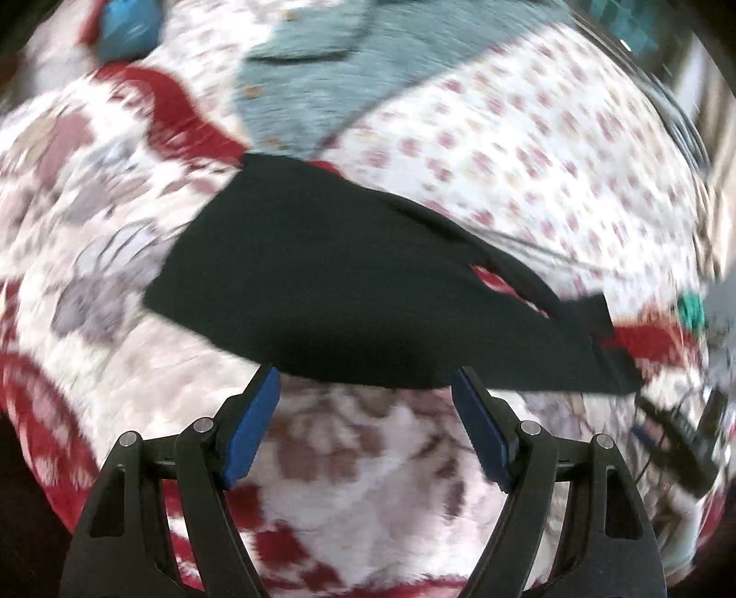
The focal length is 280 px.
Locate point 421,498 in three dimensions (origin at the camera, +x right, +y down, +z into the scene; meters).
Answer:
(0.032, 0.112, 0.130)

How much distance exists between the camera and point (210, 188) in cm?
25.7

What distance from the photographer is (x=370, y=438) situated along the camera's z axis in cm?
14.6

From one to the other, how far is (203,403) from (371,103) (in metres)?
0.421

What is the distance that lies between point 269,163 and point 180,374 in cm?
22.8

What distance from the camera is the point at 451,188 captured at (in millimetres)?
387

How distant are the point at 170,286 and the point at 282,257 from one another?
8.0 centimetres

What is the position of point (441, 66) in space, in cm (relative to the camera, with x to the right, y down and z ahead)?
(12.5, -37.8, 32.8)

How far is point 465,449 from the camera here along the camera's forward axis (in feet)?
0.517

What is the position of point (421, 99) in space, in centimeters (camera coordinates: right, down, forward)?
(8.9, -31.6, 35.5)

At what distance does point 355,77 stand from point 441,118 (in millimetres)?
147

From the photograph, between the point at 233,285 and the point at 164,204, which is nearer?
the point at 233,285

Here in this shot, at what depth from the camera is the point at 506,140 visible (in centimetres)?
36.3

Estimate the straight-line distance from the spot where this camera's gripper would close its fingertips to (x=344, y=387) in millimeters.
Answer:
35

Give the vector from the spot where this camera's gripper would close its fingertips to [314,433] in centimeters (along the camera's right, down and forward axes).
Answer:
(-2.6, 3.5, 0.7)

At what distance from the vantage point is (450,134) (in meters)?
0.366

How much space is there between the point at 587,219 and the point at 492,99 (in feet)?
0.883

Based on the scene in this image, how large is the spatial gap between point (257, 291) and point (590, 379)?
0.357 meters

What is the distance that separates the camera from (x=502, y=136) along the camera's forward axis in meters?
0.362

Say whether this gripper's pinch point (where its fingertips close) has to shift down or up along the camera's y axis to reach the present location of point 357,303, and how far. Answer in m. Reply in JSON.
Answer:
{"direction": "up", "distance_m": 0.033}

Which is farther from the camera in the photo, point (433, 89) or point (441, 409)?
point (433, 89)

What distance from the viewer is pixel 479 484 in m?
0.143

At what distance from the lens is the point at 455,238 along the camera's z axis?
336 millimetres

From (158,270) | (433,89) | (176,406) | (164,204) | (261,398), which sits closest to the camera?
(261,398)

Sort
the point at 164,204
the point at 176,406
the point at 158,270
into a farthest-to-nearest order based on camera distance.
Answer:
the point at 164,204, the point at 158,270, the point at 176,406

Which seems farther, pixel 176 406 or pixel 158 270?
pixel 158 270

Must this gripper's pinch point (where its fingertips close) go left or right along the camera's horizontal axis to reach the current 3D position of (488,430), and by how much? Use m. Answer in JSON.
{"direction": "right", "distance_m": 0.039}
